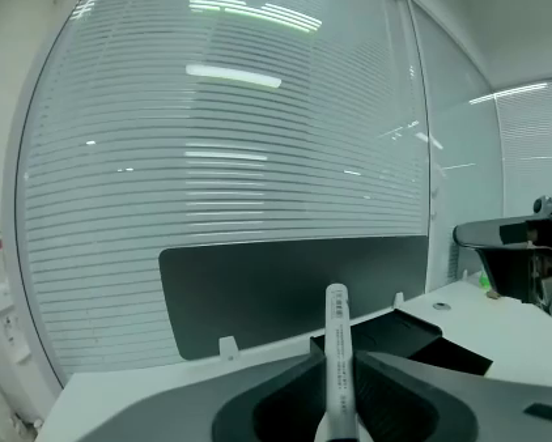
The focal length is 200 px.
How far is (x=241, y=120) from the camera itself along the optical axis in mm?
444

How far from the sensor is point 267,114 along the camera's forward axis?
0.46 metres

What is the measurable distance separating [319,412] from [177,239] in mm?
398

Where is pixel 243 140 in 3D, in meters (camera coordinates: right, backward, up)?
(-0.074, -0.445, 0.177)

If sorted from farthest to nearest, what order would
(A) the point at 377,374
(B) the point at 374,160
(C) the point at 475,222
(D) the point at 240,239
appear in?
(B) the point at 374,160 → (D) the point at 240,239 → (C) the point at 475,222 → (A) the point at 377,374

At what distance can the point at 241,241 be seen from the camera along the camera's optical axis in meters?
0.43

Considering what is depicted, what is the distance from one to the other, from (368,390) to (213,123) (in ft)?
1.63

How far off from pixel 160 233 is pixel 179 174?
121 millimetres

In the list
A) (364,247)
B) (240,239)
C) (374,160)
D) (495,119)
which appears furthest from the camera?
(495,119)

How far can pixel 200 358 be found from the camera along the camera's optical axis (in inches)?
14.65

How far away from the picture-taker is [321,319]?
45.5cm

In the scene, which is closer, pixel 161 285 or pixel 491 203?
pixel 161 285

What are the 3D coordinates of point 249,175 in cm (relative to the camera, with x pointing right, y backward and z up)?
(-6.0, -44.7, 9.8)

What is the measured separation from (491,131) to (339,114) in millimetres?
1517

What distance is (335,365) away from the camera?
3.43 inches

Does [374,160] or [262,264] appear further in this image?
[374,160]

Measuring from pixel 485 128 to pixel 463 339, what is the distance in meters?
1.53

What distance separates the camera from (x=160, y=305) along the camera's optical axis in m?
0.38

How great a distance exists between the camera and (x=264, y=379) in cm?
6.7

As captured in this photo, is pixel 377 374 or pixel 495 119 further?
pixel 495 119

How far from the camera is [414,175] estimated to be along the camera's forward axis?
1.969 feet

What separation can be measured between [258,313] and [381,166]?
546mm

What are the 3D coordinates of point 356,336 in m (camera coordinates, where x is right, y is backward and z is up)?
(0.149, -0.318, -0.227)
